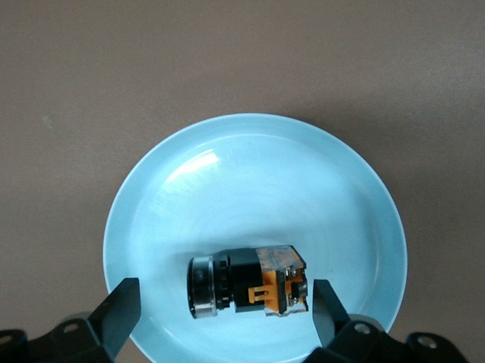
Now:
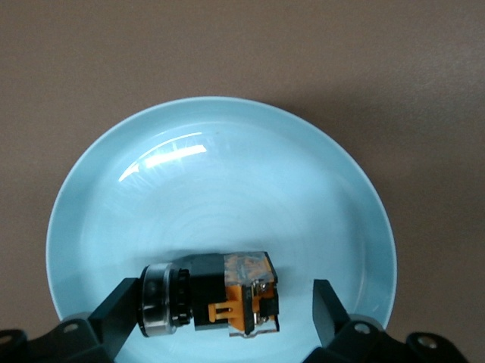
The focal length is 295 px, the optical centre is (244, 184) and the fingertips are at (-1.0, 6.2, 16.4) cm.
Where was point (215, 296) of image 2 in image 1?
[253, 281]
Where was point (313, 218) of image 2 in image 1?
[331, 214]
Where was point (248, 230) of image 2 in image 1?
[276, 225]
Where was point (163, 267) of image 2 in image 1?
[206, 258]
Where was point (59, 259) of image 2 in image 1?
[112, 256]
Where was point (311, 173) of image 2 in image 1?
[329, 175]
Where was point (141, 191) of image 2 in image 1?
[182, 195]
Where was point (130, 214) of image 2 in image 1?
[173, 214]
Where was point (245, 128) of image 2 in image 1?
[273, 138]
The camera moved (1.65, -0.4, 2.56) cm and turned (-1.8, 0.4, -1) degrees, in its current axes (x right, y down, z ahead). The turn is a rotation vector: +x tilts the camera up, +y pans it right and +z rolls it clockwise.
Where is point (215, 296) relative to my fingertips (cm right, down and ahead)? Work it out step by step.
Match in image 1: (253, 281)
Lens distortion: small
With the camera's turn undone = (253, 281) rotated by (1.8, -0.4, 1) degrees = (249, 271)
Disparity in x = 249 − 215 = 34 px
Pixels from centre = 249 − 244 = 5 px
Depth = (focal length × move right − pixels from centre × move ahead) / disparity = (295 × 1.65 − 5 × 2.56) / 34 = (486.75 − 12.8) / 34 = 473.95 / 34 = 13.9 cm
Right of the camera = (x − centre x) × depth / focal length = (215 − 244) × 13.9 / 295 = -1.4 cm
Down from the camera = (y − centre y) × depth / focal length = (296 − 184) × 13.9 / 295 = 5.3 cm
From the fingertips = (right, down, depth) − fingertips = (-1.4, 5.3, 13.9) − (-1.0, 6.2, 16.4) = (-0.4, -0.9, -2.5) cm
If I closed now, would that point be between the fingertips? maybe
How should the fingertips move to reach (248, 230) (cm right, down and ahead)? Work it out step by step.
Match in image 1: (276, 225)
Lens distortion: small
With the camera's turn undone = (276, 225) rotated by (1.8, -0.4, 1) degrees = (273, 216)
Disparity in x = 273 − 248 = 25 px
Pixels from centre = 273 − 244 = 29 px
Depth = (focal length × move right − pixels from centre × move ahead) / disparity = (295 × 1.65 − 29 × 2.56) / 25 = (486.75 − 74.24) / 25 = 412.51 / 25 = 16.5 cm
Right of the camera = (x − centre x) × depth / focal length = (248 − 244) × 16.5 / 295 = 0.2 cm
Down from the camera = (y − centre y) × depth / focal length = (230 − 184) × 16.5 / 295 = 2.6 cm
From the fingertips = (right, down, depth) − fingertips = (0.2, 2.6, 16.5) − (-1.0, 6.2, 16.4) = (1.2, -3.6, 0.1) cm
If I closed now, would that point be between the fingertips? no
